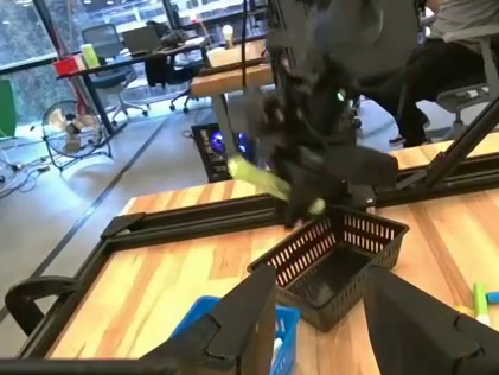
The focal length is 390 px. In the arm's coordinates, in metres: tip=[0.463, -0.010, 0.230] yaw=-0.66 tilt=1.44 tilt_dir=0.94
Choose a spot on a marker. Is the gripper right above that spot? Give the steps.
Marker: at (260, 184)
Going straight down, the gripper lands: below the picture
Offset right in the picture ≈ -0.053 m
Offset up in the picture ≈ 0.250 m
Picture right, in the arm's axes = (cos(yaw), sin(yaw)) = (cos(-0.66), sin(-0.66)) = (0.790, -0.613)
Picture up, in the arm's axes = (-sin(yaw), cos(yaw)) = (0.613, 0.790)
Move = offset right * picture right + offset up * picture up = -0.053 * (0.790, -0.613) + 0.250 * (0.613, 0.790) = (0.111, 0.230) m
Goal = tip + move = (0.463, -0.010) + (0.111, 0.230) = (0.574, 0.220) m
Length of the move = sqrt(0.111^2 + 0.230^2) = 0.255 m
Lined up (within 0.02 m)? 0.255 >= 0.02, so no
